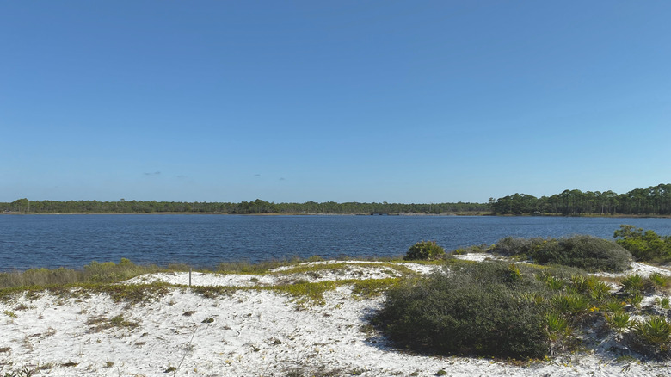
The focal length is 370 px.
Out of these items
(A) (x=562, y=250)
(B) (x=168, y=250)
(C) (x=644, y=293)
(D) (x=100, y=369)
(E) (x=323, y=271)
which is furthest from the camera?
(B) (x=168, y=250)

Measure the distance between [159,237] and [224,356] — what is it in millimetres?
49526

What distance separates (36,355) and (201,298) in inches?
194

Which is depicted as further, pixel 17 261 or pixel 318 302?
pixel 17 261

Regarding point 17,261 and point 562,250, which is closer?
point 562,250

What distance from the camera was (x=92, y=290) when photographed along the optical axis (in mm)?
13430

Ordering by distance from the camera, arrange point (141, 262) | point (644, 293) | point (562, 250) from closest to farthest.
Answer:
point (644, 293)
point (562, 250)
point (141, 262)

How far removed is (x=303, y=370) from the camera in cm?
778

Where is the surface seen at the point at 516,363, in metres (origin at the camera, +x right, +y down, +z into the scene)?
(3.75, 3.63, 7.74)

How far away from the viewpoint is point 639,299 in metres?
9.66

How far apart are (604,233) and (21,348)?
7325cm

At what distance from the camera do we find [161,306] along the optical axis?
40.3ft

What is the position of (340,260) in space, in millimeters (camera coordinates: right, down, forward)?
(347, 5270, 27391)

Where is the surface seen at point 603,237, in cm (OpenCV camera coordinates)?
(3815, 692, 5316)

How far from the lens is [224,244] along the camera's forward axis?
145 feet

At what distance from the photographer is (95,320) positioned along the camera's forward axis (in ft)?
36.9

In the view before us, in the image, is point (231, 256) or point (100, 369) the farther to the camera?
point (231, 256)

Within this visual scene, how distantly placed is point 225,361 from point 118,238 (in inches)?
1947

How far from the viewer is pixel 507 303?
9.06m

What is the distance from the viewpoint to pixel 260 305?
12.5 m

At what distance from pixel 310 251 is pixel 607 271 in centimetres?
2442

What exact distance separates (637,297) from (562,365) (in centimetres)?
391

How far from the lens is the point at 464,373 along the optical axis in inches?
289
